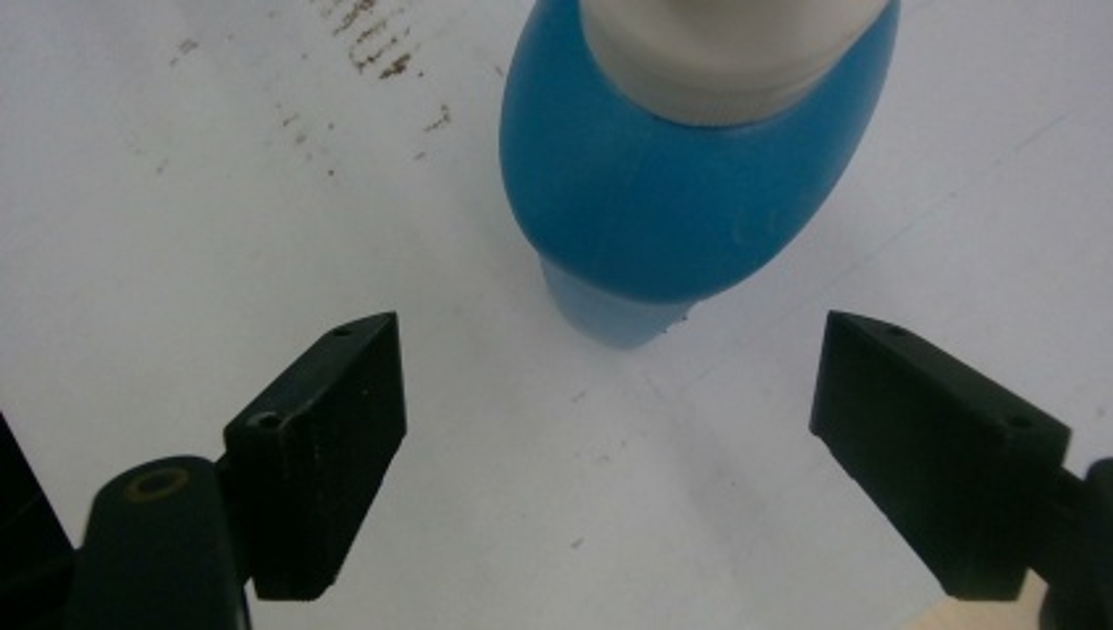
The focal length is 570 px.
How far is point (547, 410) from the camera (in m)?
0.237
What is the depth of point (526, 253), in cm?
24.3
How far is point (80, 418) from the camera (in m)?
0.253
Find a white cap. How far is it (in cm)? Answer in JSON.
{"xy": [712, 61], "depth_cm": 5.5}
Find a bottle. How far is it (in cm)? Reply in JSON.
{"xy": [689, 103], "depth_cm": 6.2}
